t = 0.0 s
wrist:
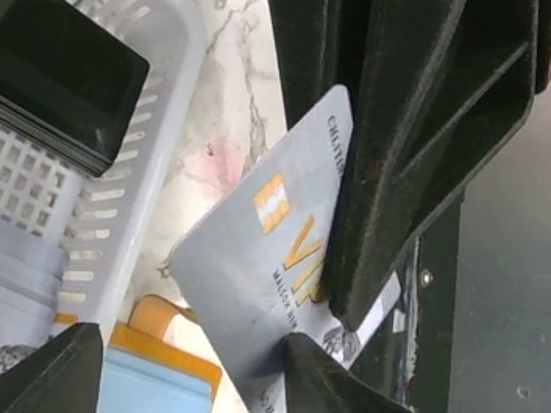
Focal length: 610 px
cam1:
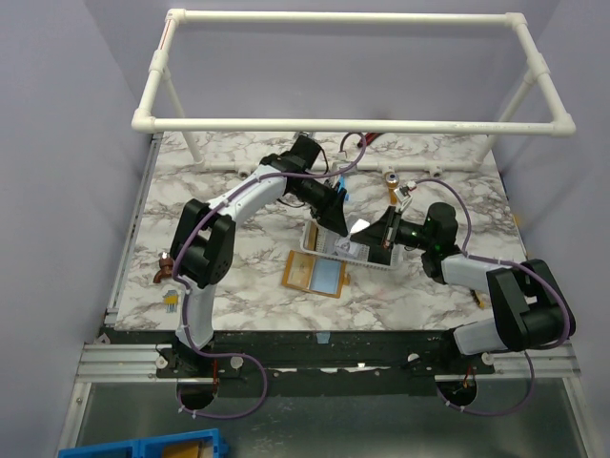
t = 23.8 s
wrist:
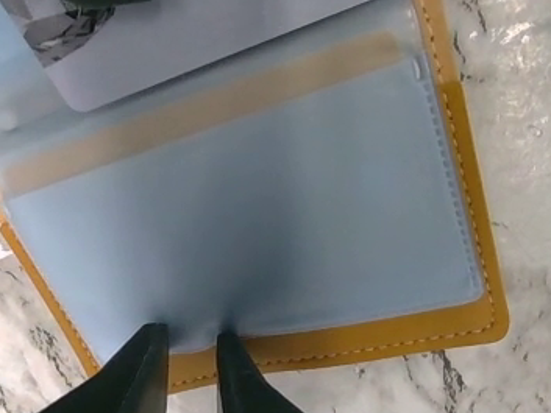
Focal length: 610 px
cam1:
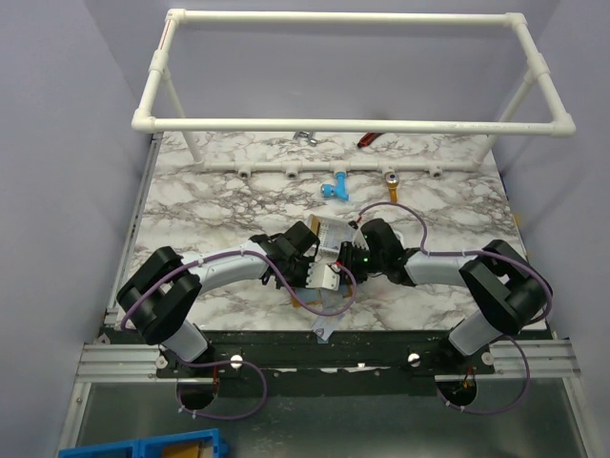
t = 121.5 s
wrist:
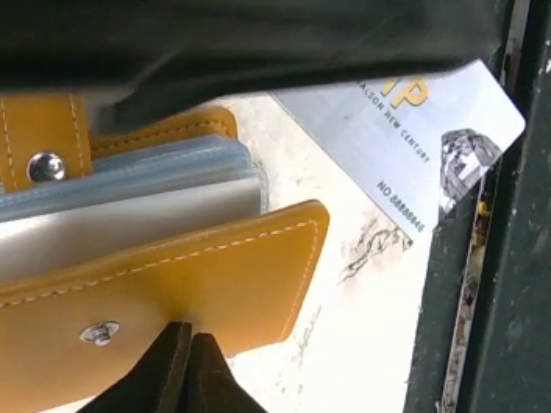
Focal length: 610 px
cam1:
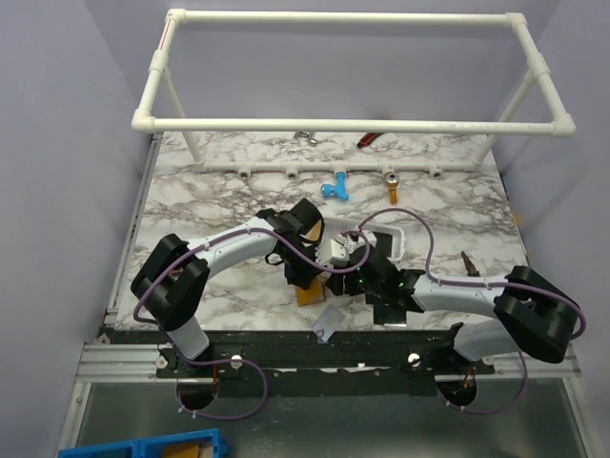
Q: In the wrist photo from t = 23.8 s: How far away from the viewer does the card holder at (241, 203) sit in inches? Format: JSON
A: {"result_in": 5.2}
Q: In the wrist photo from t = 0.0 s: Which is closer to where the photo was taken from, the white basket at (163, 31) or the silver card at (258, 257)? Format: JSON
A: {"result": "silver card"}
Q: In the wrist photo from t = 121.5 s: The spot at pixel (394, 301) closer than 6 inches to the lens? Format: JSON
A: {"result": false}
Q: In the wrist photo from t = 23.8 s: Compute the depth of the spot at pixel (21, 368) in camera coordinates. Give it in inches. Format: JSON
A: {"result_in": 6.3}
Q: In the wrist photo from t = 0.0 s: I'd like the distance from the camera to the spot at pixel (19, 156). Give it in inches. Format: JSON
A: {"result_in": 9.9}
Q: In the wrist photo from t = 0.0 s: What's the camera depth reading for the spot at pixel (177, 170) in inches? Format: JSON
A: {"result_in": 12.4}
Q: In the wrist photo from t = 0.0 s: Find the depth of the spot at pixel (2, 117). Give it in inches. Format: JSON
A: {"result_in": 9.6}
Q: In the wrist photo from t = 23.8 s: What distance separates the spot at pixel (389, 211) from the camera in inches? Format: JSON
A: {"result_in": 5.2}
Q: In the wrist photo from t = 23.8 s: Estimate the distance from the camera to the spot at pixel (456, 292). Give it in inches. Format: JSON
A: {"result_in": 5.5}
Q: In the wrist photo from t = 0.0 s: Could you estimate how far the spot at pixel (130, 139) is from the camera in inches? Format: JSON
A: {"result_in": 10.9}
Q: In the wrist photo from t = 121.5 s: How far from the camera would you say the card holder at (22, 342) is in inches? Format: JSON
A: {"result_in": 5.1}
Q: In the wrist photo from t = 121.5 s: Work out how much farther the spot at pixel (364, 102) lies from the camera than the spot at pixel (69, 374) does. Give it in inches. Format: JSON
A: {"result_in": 1.9}
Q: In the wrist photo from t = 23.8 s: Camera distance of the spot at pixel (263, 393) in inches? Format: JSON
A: {"result_in": 3.9}
